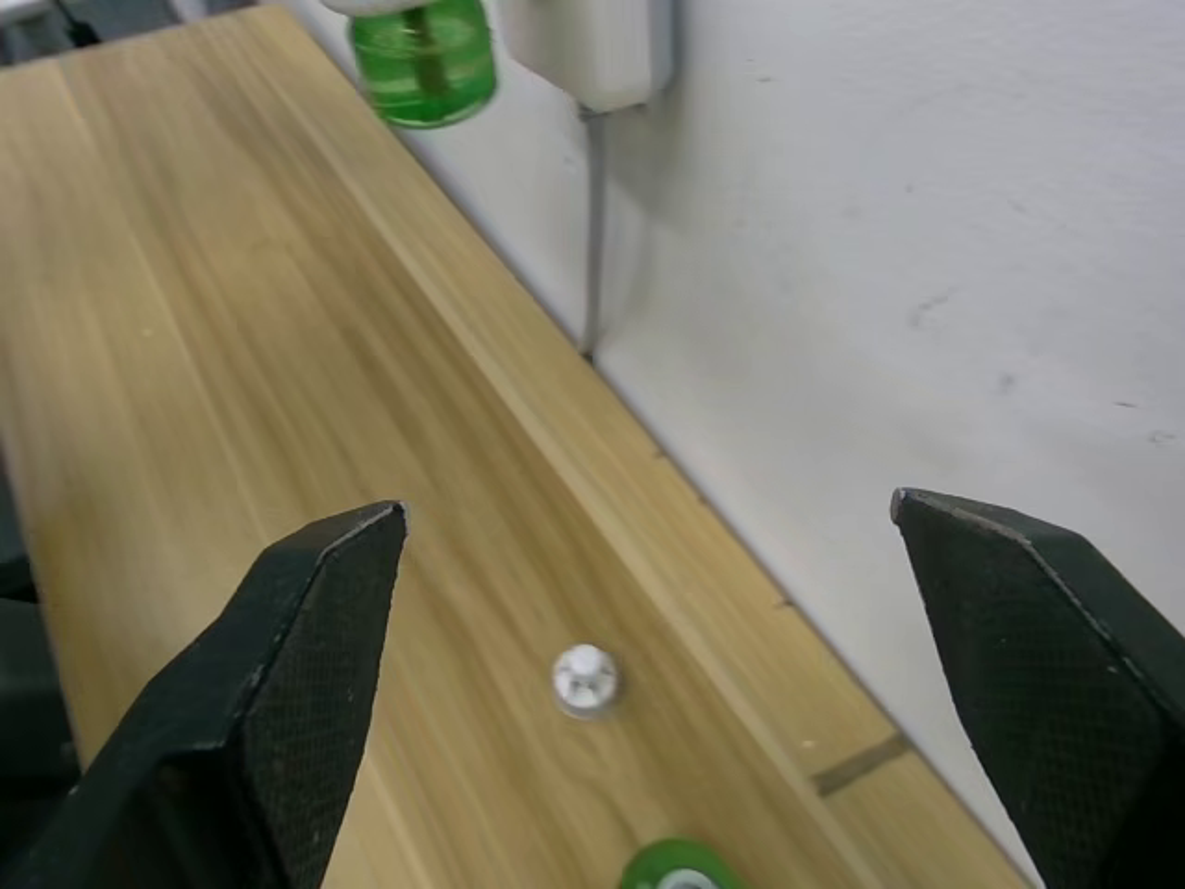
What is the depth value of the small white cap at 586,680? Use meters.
Around 0.290 m.
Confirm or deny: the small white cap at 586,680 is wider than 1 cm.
yep
